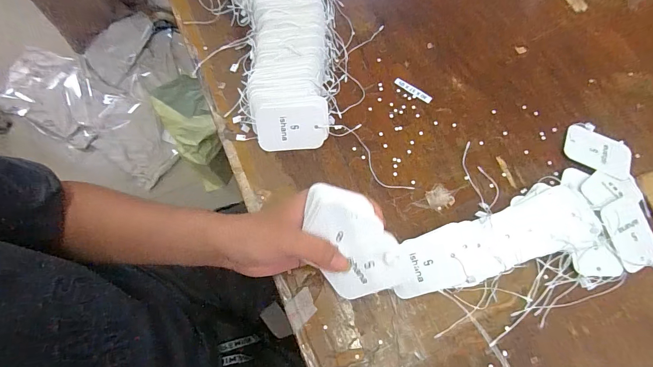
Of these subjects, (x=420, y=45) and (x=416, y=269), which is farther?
(x=420, y=45)

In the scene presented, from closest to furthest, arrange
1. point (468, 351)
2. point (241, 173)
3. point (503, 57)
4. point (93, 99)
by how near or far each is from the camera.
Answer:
point (468, 351), point (241, 173), point (503, 57), point (93, 99)

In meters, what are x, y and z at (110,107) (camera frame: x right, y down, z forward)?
(-0.700, -0.248, 1.107)

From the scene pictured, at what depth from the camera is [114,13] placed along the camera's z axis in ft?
3.76

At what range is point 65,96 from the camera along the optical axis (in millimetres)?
1108

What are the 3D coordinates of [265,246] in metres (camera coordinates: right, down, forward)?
(-0.047, 0.048, 0.261)

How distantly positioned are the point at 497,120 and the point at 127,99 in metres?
1.13

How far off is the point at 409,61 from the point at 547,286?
287mm

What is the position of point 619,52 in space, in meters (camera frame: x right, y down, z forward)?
(0.353, -0.158, 0.411)

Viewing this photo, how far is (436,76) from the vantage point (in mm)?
409

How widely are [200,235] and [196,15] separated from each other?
0.29 metres

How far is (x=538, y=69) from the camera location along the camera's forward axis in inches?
16.17

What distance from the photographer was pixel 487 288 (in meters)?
0.33

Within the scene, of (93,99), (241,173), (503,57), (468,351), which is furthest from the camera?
(93,99)

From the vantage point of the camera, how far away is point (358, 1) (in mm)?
442

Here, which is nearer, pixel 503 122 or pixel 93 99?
pixel 503 122

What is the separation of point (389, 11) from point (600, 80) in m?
0.26

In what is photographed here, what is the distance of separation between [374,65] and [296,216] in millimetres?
234

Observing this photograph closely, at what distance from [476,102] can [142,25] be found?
1.11 meters

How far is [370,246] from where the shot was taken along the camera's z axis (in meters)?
0.26

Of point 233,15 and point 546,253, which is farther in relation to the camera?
point 233,15

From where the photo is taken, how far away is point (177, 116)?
83.6 cm

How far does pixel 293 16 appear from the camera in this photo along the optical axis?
0.37m
